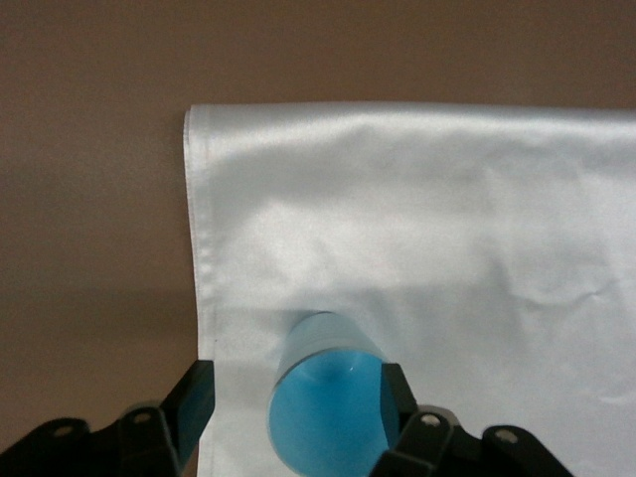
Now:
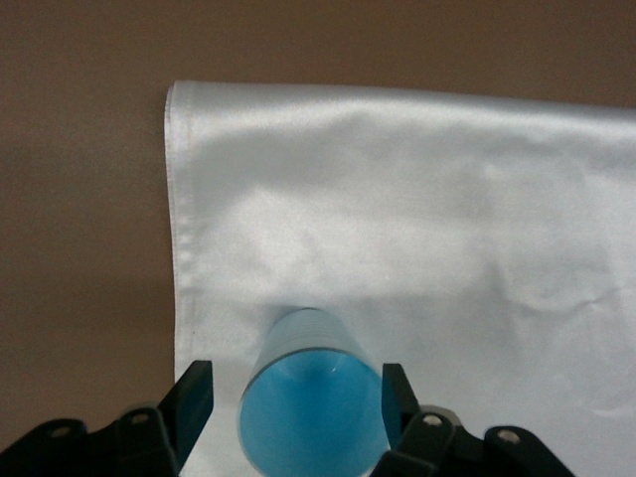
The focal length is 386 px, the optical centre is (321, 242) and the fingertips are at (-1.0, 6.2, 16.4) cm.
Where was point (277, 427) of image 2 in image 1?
[302, 426]
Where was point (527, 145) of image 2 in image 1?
[523, 148]
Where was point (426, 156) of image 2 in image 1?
[429, 163]
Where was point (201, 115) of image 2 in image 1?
[217, 136]
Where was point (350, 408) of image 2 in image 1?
[368, 405]
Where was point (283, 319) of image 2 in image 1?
[301, 323]
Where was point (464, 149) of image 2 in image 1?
[464, 155]
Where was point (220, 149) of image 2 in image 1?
[235, 166]
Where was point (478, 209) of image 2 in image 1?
[480, 210]
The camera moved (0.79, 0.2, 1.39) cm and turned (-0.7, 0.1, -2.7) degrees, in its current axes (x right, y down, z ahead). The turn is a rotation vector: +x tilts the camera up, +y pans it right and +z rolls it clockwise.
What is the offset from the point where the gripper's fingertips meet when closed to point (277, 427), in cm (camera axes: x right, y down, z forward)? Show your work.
In image 1: (302, 426)
Lens distortion: small
With the camera's turn undone = (302, 426) rotated by (0.7, -0.1, 2.7) degrees = (293, 419)
Disparity in x = 293 - 277 = 16 px
Pixels from centre = 293 - 321 = -28 px
Depth = (focal length · move right - pixels from centre · move ahead) / disparity = (386 · 0.79 - (-28) · 1.39) / 16 = (304.94 - (-38.92)) / 16 = 343.86 / 16 = 21.5 cm
Right of the camera = (x - centre x) · depth / focal length = (277 - 321) · 21.5 / 386 = -2.5 cm
Down from the camera = (y - centre y) · depth / focal length = (427 - 242) · 21.5 / 386 = 10.3 cm
From the fingertips = (right, down, depth) - fingertips = (-2.5, 10.3, 21.5) - (-1.0, 6.2, 16.4) = (-1.5, 4.1, 5.1) cm
Would closing now pinch that exact spot? no
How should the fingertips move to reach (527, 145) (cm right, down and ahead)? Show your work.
In image 1: (523, 148)
Lens distortion: small
With the camera's turn undone = (523, 148) rotated by (0.7, -0.1, 2.7) degrees = (527, 153)
Disparity in y = 153 - 145 = 8 px, too small to triangulate
Estimated depth ≈ 24.4 cm
Right of the camera = (x - centre x) · depth / focal length = (527 - 321) · 24.4 / 386 = 13.0 cm
Down from the camera = (y - centre y) · depth / focal length = (145 - 242) · 24.4 / 386 = -6.1 cm
From the fingertips = (right, down, depth) - fingertips = (13.0, -6.1, 24.4) - (-1.0, 6.2, 16.4) = (14.0, -12.3, 8.0) cm
Would closing now pinch that exact spot? no
